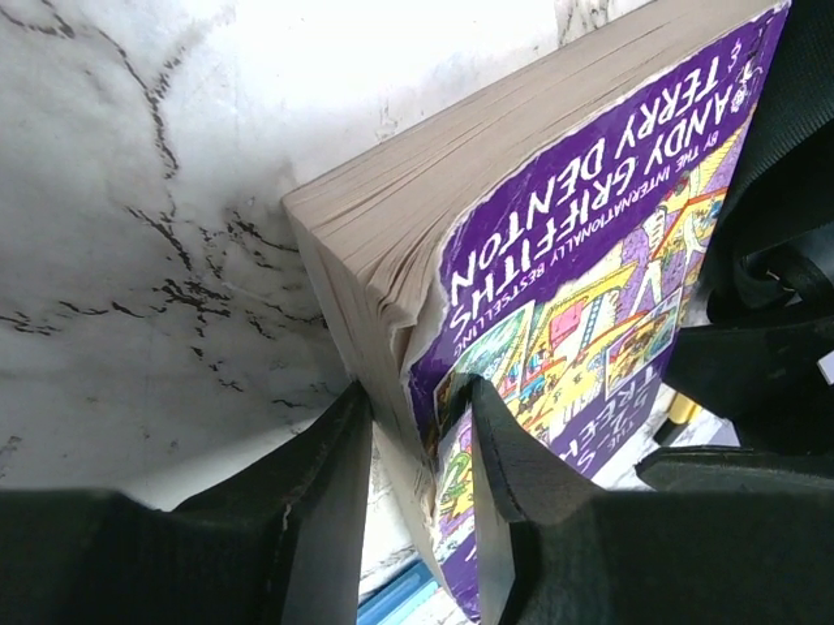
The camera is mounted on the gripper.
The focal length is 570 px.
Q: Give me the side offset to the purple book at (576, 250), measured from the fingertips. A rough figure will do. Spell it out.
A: right by thirty-seven millimetres
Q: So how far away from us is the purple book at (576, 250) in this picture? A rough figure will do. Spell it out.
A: one hundred twenty-nine millimetres
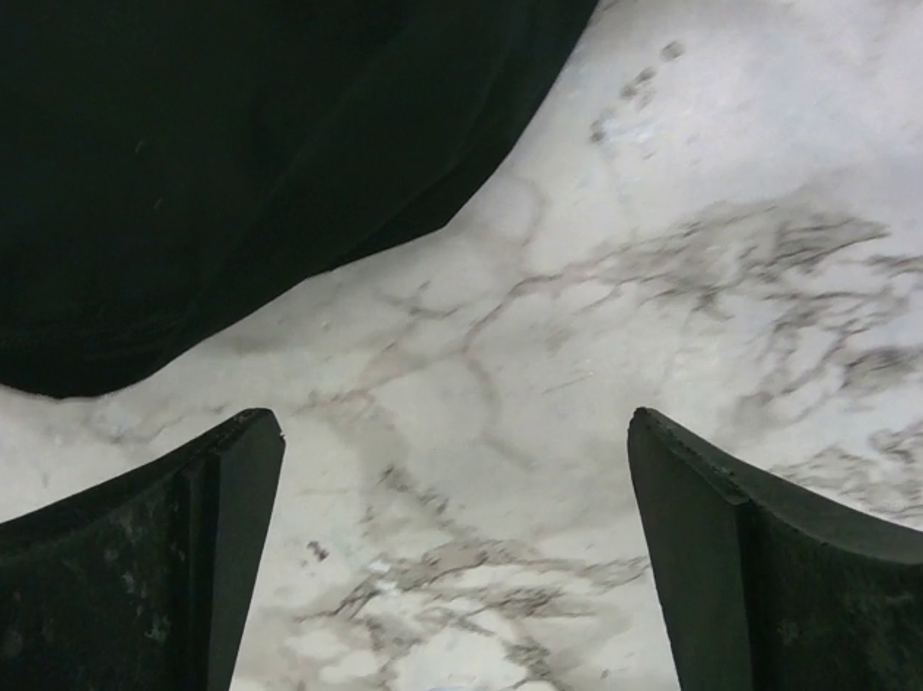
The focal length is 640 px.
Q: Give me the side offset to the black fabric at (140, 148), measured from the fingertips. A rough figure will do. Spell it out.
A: left by eighty-five millimetres
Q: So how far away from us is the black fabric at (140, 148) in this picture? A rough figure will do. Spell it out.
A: one hundred seventy millimetres
